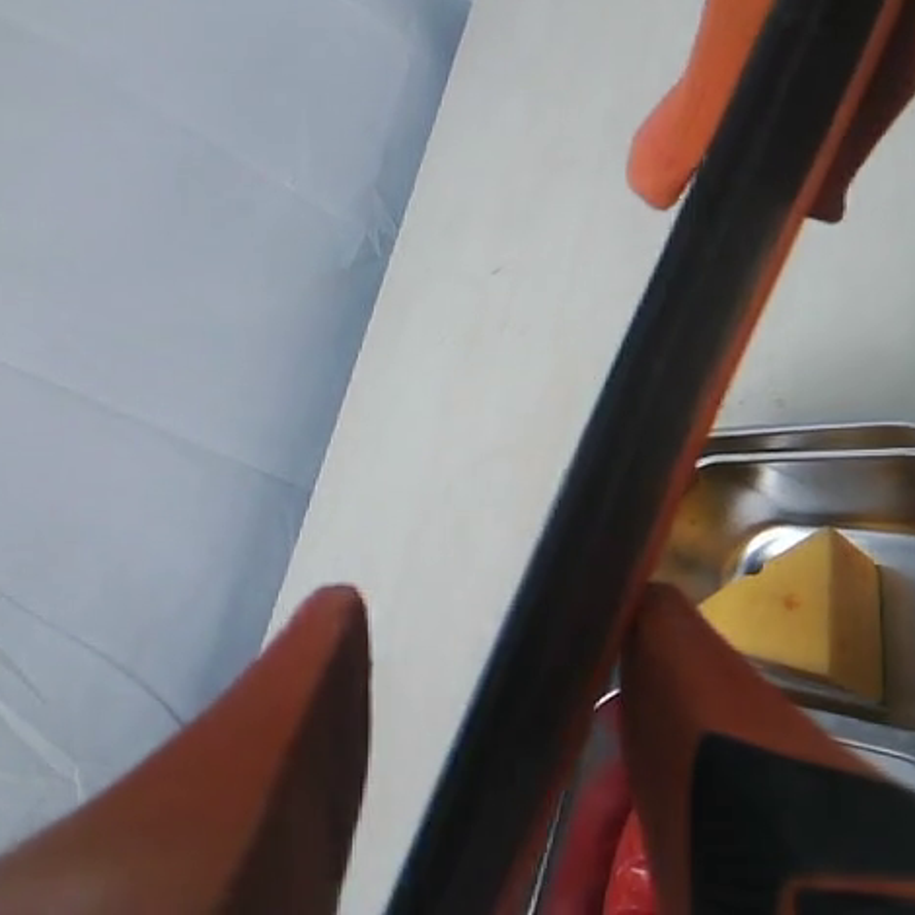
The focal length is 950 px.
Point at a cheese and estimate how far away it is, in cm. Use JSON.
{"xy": [806, 614], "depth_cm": 30.8}
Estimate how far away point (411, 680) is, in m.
0.51
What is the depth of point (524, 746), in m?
0.10
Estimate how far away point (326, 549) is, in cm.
64.9
